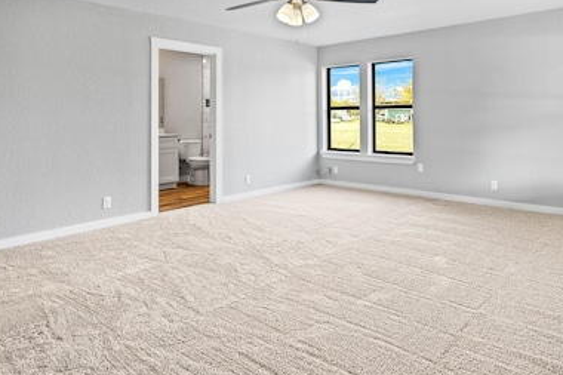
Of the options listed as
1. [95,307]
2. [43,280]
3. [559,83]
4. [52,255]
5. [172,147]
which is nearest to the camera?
[95,307]

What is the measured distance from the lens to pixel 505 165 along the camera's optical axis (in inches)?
207

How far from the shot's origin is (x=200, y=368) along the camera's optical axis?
2139 mm

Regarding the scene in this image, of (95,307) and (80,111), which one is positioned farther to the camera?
(80,111)

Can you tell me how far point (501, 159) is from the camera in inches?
208

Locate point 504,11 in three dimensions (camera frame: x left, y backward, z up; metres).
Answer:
(-2.66, -4.68, 2.10)

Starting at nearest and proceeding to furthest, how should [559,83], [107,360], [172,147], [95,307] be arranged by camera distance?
[107,360]
[95,307]
[559,83]
[172,147]

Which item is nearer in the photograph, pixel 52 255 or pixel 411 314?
pixel 411 314

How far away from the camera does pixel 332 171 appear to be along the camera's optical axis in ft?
24.1

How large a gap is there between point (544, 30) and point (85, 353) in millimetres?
5446

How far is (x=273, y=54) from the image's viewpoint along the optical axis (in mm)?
6470

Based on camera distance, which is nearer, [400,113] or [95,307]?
[95,307]

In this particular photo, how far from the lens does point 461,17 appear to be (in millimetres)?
5022

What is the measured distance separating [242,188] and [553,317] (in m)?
4.47

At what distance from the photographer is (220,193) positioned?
19.7ft

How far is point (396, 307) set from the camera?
8.79ft

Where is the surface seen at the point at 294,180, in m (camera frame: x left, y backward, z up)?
(-0.23, -7.11, 0.15)

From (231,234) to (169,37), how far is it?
2.60 meters

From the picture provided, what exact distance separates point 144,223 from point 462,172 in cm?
413

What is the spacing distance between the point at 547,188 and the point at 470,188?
0.95 meters

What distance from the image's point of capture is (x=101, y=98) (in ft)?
15.5

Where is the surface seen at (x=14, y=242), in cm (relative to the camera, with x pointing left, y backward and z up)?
(248, -428, -48)

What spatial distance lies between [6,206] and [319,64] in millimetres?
4972
